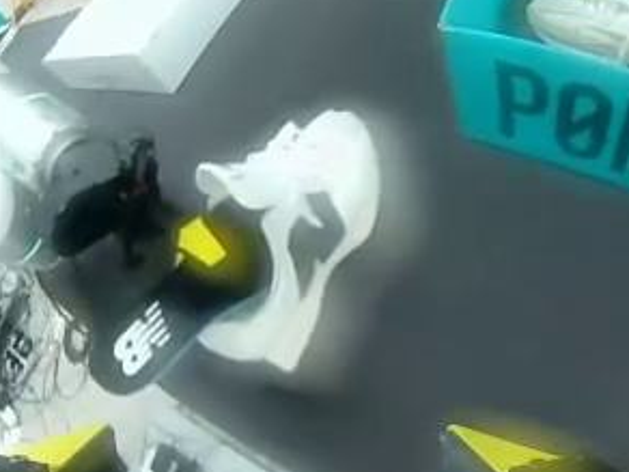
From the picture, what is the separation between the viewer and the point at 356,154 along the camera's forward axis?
0.47 meters

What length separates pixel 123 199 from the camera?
376 millimetres

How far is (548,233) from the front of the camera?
400 millimetres

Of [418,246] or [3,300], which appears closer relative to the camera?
[418,246]

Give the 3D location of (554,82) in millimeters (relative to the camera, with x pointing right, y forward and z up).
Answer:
(201, 328, 130)

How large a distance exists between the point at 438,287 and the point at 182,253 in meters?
0.24

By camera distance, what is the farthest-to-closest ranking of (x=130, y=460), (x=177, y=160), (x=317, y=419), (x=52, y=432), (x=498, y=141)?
(x=52, y=432) > (x=130, y=460) > (x=177, y=160) > (x=498, y=141) > (x=317, y=419)

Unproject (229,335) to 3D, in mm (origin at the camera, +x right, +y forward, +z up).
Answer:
(-74, 387, -87)

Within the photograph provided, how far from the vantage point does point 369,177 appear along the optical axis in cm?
47.0

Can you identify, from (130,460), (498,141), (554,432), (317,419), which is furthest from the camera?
(130,460)

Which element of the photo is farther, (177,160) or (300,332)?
(177,160)

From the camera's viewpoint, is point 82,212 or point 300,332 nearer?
point 82,212

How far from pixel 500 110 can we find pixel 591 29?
0.17 m

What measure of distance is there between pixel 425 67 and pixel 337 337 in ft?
1.13

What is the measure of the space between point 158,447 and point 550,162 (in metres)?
1.17

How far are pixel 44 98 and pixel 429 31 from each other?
0.48 metres

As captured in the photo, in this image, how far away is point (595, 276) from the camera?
36.6cm

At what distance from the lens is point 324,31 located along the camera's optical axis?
0.63 metres

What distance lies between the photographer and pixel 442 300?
0.41m

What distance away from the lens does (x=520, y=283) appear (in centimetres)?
39.3

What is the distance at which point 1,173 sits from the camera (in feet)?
1.27

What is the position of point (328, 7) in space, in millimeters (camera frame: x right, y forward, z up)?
(26, 650, 358)

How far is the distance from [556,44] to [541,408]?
0.39 meters
